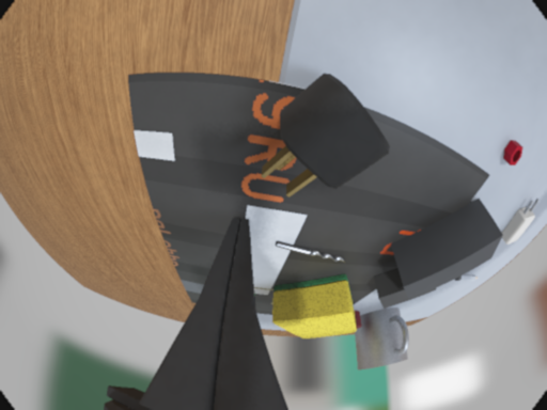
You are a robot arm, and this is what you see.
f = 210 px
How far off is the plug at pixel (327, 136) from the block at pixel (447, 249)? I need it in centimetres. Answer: My estimate is 13.0 cm.
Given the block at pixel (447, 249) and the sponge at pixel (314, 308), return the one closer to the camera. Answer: Should be the block.
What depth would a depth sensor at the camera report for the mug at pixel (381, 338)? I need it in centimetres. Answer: Close to 24.5 cm.
